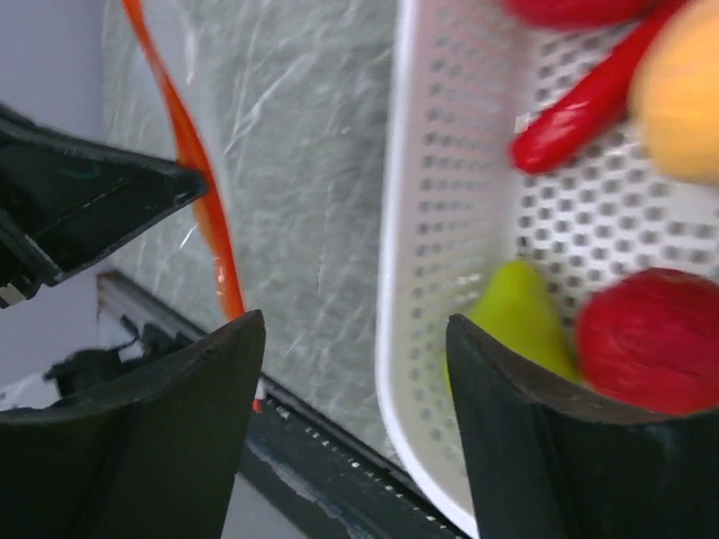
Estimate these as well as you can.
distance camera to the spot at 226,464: 11.2cm
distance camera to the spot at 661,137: 15.8cm
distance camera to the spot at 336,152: 35.8cm
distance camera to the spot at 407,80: 20.3cm
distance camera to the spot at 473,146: 24.4cm
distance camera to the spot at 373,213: 34.1cm
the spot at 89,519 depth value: 6.3cm
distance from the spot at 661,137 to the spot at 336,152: 24.4cm
